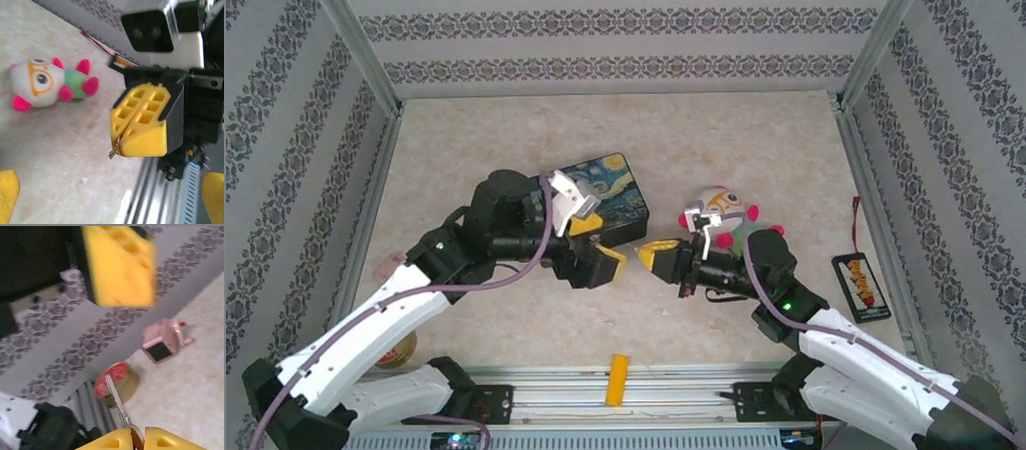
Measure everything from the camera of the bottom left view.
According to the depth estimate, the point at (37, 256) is 7.0 in from the camera.
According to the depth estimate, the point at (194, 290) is 30.8 in from the camera.
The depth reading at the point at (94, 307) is 29.0 in.
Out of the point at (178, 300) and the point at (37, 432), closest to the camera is the point at (37, 432).
